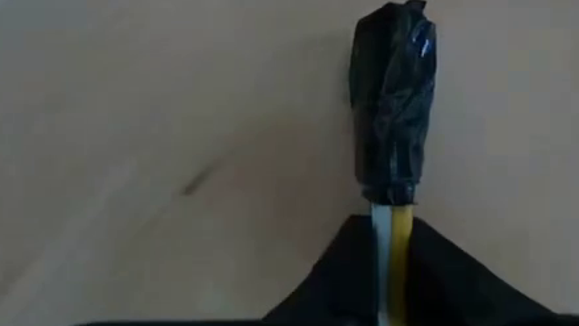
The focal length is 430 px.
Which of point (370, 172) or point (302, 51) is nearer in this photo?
point (370, 172)

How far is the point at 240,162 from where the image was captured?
0.382ft

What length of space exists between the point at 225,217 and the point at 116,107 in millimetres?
40

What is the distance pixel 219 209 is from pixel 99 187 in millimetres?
31

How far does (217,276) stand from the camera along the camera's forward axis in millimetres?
116

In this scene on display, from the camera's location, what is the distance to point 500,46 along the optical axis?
4.51 inches

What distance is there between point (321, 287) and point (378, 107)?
4.0 cm

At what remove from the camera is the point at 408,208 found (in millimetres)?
92

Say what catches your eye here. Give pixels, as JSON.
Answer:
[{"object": "cables", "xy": [395, 233]}]

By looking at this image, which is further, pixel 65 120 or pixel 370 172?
pixel 65 120

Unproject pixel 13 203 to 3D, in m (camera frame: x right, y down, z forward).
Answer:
(-0.070, 0.010, 0.118)

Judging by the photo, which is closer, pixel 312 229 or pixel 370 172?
pixel 370 172

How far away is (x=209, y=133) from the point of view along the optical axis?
11.6cm

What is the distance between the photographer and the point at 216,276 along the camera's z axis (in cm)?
11.6

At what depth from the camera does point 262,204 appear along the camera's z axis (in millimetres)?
116

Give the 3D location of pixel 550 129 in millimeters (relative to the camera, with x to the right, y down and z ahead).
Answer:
(74, -10, 114)

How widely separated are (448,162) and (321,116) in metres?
0.037

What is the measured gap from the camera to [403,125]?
0.289 feet
